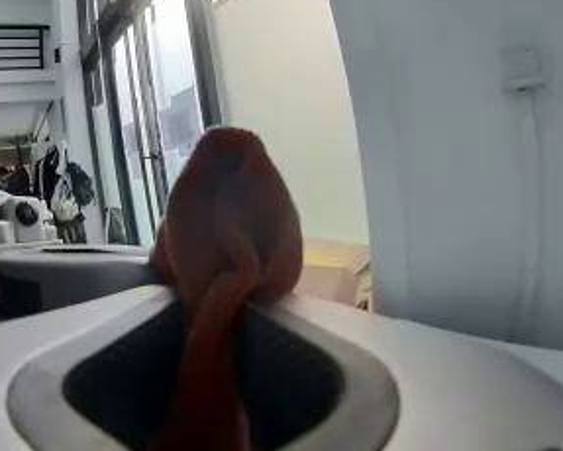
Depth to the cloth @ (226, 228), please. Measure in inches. That's 4.0 inches.
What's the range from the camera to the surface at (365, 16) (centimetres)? Approximately 58.9 centimetres.
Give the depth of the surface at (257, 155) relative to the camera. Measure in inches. Roughly 4.0 inches from the viewpoint.
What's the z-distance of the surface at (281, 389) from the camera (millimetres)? 92 millimetres.
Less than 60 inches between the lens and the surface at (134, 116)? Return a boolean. false
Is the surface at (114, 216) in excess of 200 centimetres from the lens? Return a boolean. true
